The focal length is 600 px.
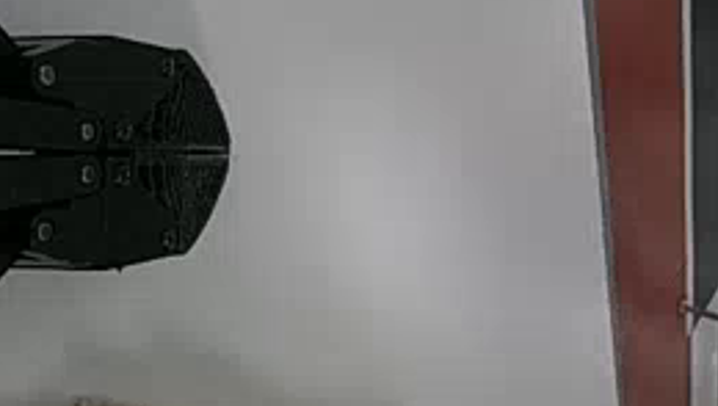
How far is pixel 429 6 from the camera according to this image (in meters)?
0.29

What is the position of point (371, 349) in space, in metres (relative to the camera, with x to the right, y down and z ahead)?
(0.007, 0.073, 0.308)

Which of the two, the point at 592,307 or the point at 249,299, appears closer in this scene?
the point at 249,299

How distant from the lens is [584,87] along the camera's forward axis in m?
0.40

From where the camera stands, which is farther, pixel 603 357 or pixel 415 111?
pixel 603 357

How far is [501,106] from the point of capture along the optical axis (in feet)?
1.12

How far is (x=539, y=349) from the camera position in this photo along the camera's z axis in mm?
431

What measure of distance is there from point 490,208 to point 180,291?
7.52 inches

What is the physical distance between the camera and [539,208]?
0.39 meters

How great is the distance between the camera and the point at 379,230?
0.968 ft

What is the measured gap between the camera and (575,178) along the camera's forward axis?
42.0cm

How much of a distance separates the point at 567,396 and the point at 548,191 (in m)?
0.19

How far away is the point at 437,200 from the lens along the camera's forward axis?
320 millimetres

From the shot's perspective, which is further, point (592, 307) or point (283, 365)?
point (592, 307)

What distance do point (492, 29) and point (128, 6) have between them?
0.20 metres

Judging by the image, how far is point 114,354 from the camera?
0.22 m

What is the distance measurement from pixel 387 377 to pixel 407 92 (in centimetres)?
14.8

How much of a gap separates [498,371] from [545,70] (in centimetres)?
20.0

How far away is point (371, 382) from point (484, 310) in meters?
0.10

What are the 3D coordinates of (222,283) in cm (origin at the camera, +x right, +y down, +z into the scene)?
(-5.2, 3.0, 24.3)

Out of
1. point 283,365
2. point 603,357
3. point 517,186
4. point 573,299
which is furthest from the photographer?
point 603,357

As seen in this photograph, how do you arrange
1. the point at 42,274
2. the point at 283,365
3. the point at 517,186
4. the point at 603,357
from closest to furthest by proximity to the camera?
the point at 42,274
the point at 283,365
the point at 517,186
the point at 603,357

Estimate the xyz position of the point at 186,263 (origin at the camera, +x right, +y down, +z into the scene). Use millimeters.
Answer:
(-62, 22, 231)
